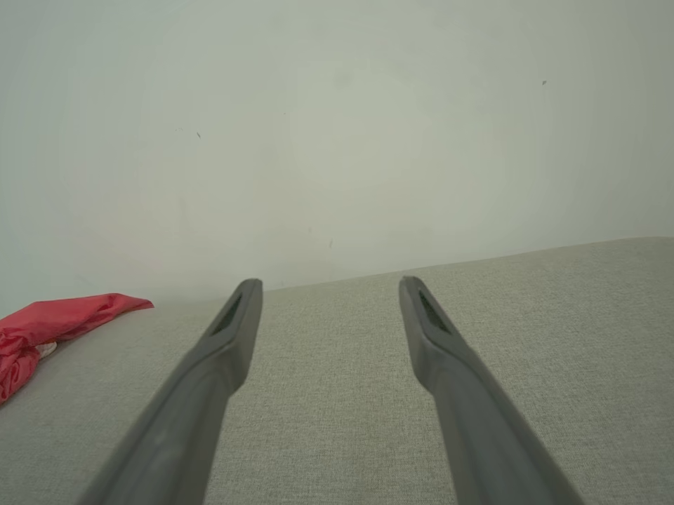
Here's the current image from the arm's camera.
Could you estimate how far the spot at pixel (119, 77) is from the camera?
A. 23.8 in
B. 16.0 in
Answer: A
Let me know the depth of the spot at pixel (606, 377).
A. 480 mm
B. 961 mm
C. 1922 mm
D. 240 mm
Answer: D
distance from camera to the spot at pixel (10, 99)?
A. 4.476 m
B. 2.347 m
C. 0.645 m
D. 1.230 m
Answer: C
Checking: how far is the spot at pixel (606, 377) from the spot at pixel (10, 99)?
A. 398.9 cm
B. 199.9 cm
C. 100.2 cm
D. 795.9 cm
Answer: C
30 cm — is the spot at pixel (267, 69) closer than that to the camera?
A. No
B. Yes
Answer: A
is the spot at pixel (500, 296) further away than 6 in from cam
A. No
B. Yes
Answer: B
